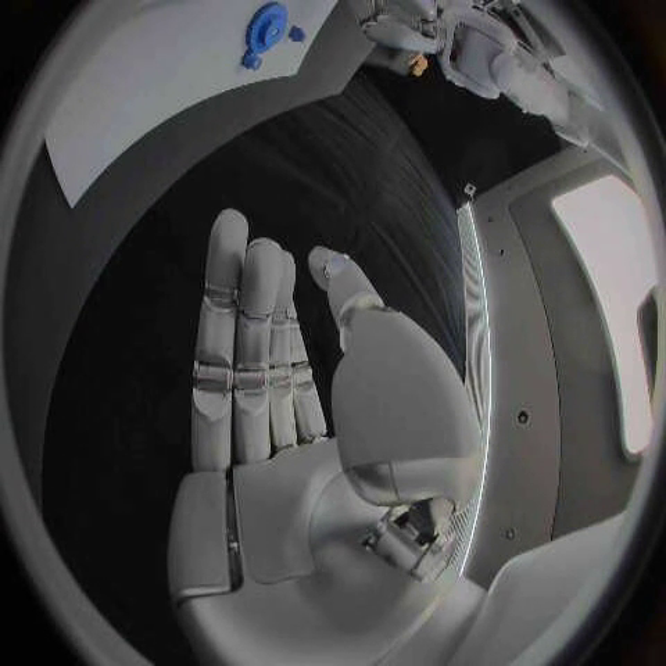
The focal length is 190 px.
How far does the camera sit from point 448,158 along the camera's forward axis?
5.783ft

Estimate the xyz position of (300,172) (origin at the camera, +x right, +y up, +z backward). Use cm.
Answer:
(-10.4, 49.1, -61.5)

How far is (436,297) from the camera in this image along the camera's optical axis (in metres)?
1.035

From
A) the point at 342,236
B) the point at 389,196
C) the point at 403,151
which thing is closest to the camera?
the point at 342,236

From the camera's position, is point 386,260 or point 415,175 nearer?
point 386,260

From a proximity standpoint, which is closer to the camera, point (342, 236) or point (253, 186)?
point (253, 186)

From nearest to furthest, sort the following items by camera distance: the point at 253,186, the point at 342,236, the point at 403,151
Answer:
the point at 253,186, the point at 342,236, the point at 403,151

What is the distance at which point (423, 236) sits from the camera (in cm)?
110.8

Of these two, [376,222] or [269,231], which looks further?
[376,222]

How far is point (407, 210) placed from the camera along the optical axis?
1045mm

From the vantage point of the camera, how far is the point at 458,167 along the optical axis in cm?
176.9

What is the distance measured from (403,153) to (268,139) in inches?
52.20

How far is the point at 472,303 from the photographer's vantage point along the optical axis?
1.388 meters

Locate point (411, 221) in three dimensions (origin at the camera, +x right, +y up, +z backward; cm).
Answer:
(53.2, 56.9, -104.5)

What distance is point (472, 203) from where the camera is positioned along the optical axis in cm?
194.9

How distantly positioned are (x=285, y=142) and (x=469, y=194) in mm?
2746

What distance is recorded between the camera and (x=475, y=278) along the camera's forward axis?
1.510 metres

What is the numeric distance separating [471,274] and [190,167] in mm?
2134

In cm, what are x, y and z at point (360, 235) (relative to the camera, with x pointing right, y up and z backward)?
(13.6, 33.0, -74.3)

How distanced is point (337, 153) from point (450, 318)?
1065 mm

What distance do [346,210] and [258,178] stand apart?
1.216ft

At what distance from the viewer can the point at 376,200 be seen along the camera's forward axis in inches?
34.23

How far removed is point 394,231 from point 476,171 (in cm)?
220.0
